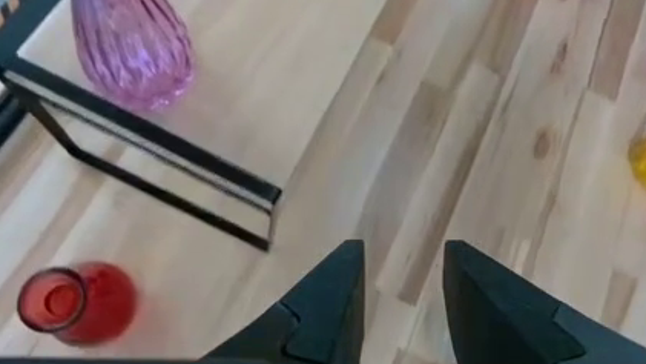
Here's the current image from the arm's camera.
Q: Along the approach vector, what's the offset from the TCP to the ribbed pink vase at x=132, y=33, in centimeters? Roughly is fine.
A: 19 cm
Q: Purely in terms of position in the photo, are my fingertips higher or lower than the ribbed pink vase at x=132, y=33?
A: Lower
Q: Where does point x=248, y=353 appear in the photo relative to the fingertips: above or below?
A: Below
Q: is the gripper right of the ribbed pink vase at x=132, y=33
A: Yes
